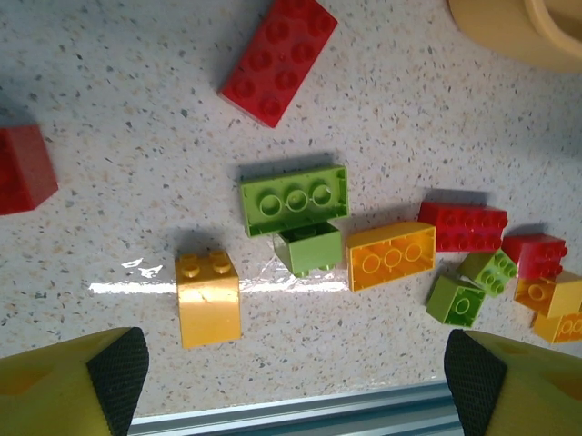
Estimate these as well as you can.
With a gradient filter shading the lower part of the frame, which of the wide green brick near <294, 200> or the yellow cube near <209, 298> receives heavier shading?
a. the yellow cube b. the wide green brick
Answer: a
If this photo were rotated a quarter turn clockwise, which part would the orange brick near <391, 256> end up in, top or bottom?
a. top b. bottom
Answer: b
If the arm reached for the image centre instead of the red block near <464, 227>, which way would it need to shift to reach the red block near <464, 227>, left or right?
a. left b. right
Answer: b
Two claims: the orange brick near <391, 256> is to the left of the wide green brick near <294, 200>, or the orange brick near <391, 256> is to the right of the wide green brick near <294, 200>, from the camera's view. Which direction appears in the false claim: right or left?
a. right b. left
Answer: b
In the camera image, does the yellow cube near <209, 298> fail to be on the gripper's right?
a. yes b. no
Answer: a
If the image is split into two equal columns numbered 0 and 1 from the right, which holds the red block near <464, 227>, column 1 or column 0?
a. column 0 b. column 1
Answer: a
